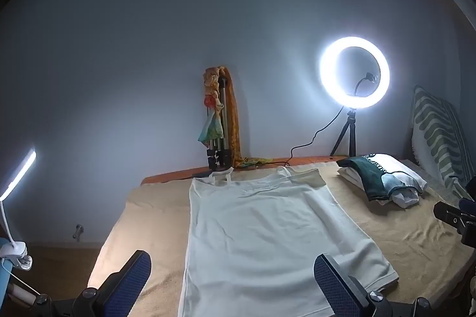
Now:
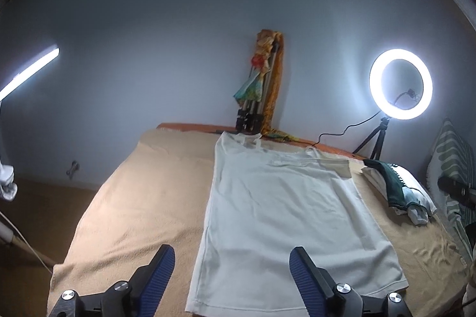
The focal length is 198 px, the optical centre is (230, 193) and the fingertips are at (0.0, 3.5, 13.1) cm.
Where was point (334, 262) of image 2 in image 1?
[307, 276]
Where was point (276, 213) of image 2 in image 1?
[248, 242]
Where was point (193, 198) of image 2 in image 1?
[176, 245]
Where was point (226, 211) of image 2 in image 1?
[202, 251]
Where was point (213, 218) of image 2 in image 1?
[192, 260]
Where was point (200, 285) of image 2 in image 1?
[184, 316]
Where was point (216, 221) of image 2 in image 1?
[194, 261]
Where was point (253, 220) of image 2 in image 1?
[227, 253]
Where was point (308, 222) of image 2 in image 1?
[279, 243]
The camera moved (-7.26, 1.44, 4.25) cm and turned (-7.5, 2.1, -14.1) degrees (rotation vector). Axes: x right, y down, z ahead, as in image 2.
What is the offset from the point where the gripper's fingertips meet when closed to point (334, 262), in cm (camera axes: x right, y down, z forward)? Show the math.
Same point in image 1: (307, 276)
Lens distortion: too large to triangulate
Depth ≈ 24.5 cm
Right of the camera ≈ 15.1 cm
Down from the camera ≈ 10.1 cm
Offset = (right, down, depth) - fingertips = (15.1, 10.1, 24.5) - (0.0, 3.5, 13.1) = (15.1, 6.6, 11.4) cm
Would closing now pinch that exact spot? no
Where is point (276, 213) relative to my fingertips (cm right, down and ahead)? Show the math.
Same point in image 1: (248, 242)
Lens distortion: small
Without the rotation = (248, 242) rotated by (7.5, -2.1, 14.1) degrees = (231, 217)
Shift in x = 231 - 276 = -45 px
Pixels from centre = 231 - 230 = 1 px
Depth = (focal length · move right - pixels from centre · move ahead) / shift = (198 · (-7.26) - 1 · 4.25) / (-45) = (-1437.48 - 4.25) / (-45) = -1441.73 / (-45) = 32.0 cm
Right of the camera ≈ 7.6 cm
Down from the camera ≈ 3.3 cm
Offset = (right, down, depth) - fingertips = (7.6, 3.3, 32.0) - (0.0, 3.5, 13.1) = (7.6, -0.2, 18.9) cm
Would closing now pinch that exact spot? no
